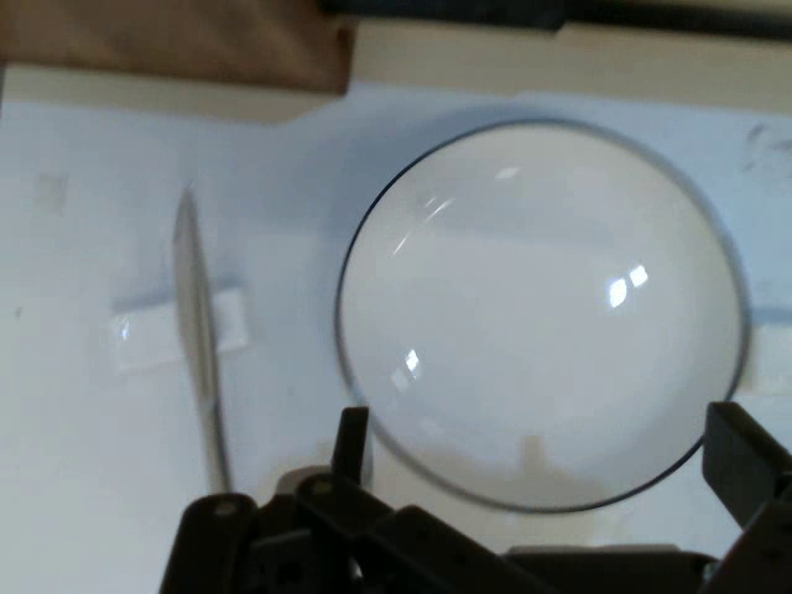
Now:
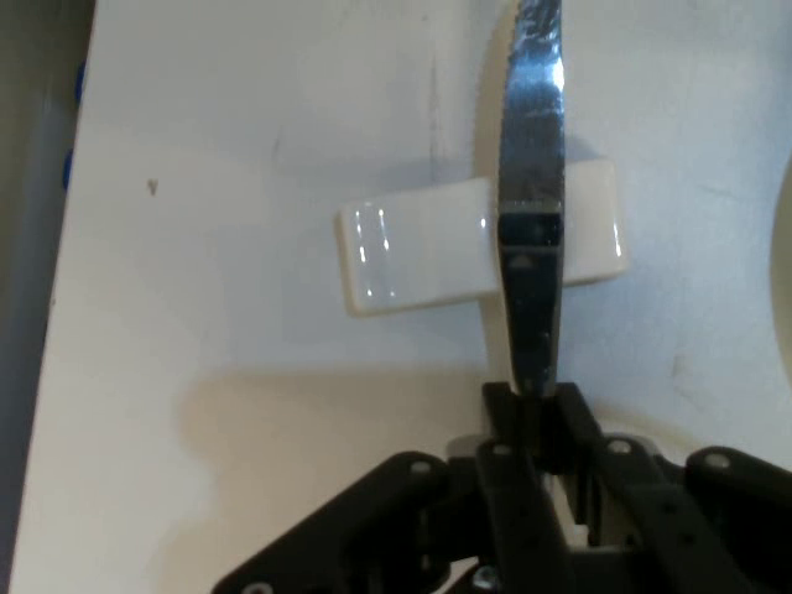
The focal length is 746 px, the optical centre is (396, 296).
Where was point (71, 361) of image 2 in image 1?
out of view
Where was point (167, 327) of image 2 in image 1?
[23, 398]
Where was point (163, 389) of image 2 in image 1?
[22, 433]
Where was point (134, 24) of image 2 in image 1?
[4, 235]
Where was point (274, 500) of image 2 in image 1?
[81, 491]
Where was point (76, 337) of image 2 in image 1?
out of view
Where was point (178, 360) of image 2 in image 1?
[29, 417]
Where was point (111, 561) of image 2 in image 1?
out of view
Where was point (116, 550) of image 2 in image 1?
out of view
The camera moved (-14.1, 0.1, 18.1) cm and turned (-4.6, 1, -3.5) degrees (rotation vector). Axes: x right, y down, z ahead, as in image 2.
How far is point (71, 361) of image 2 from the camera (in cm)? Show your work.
In image 1: out of view, so can't triangulate
Depth by eye ≈ 22.3 cm
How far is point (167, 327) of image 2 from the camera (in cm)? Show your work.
In image 1: (23, 398)
Lens distortion: small
With the camera's turn undone = (23, 398) rotated by (4.6, -1, 3.5) degrees = (5, 315)
Shift in x = 5 - 167 = -162 px
Pixels from centre = 5 - 396 = -391 px
Depth = (focal length * move right - pixels from centre * move ahead) / shift = (746 * (-14.1) - (-391) * 18.1) / (-162) = (-10518.6 - (-7077.1)) / (-162) = -3441.5 / (-162) = 21.2 cm
